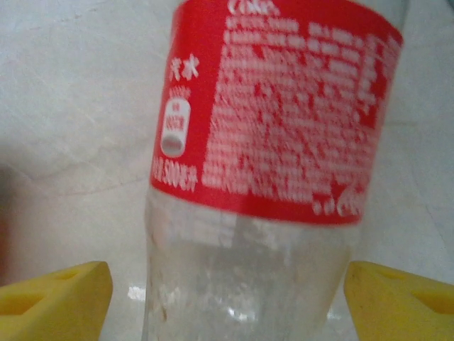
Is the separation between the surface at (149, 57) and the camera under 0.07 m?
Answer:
No.
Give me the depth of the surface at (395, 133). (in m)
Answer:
Approx. 0.105 m.
